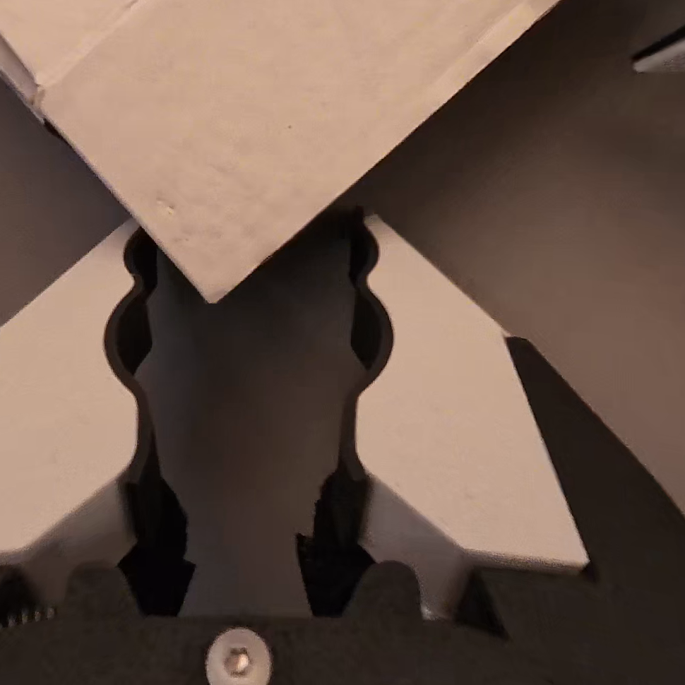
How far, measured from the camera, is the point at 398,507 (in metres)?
0.072

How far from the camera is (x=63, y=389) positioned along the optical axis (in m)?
0.079

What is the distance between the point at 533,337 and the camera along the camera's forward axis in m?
0.156

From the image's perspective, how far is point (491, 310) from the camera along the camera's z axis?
156 mm

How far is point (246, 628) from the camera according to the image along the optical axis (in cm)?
5.6

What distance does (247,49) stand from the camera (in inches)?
3.85

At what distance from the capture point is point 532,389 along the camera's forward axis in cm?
8.9
